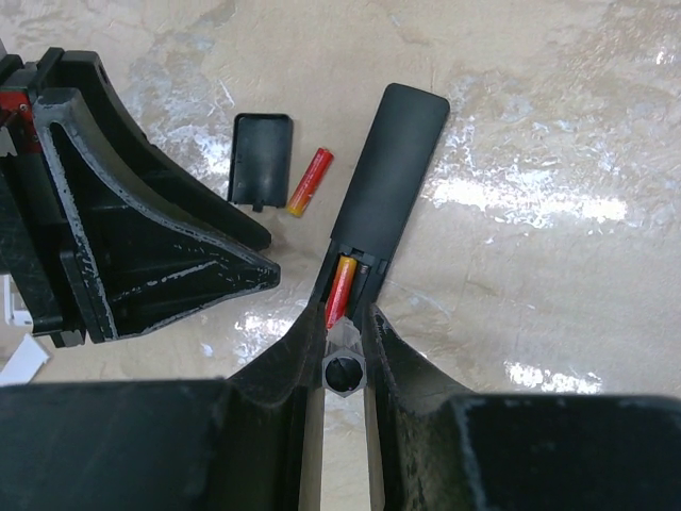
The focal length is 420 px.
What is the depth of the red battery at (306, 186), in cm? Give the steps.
Actual size ≈ 4.3 cm
Edges: (292, 213), (327, 150)
Apparent size = √((327 - 292)² + (213 - 150)²) = 72 px
Distance = focal length × actual size / apparent size = 420 × 4.3 / 72 = 25.1 cm
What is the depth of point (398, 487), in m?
0.060
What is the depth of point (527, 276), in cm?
22.9
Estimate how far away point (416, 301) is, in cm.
24.4
